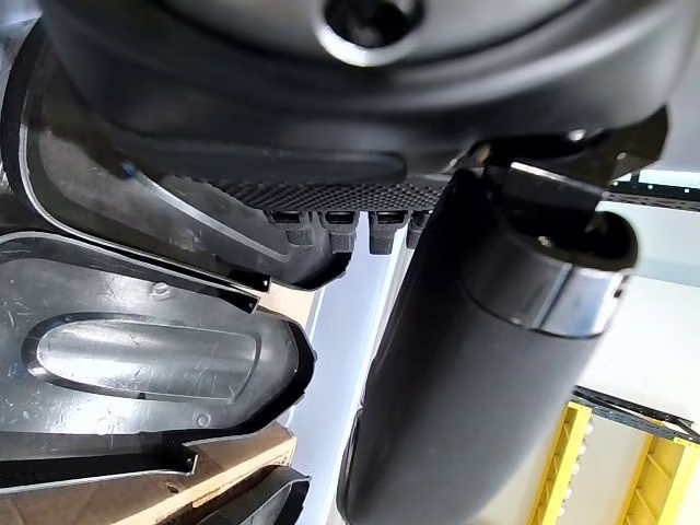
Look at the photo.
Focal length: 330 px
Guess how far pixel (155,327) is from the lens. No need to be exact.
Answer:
0.24 m
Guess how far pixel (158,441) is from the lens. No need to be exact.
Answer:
0.27 m
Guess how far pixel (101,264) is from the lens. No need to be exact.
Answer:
0.20 m
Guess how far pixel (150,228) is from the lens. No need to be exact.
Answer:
0.21 m
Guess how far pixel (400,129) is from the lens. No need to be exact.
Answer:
0.05 m
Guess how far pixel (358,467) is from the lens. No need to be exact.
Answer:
0.09 m
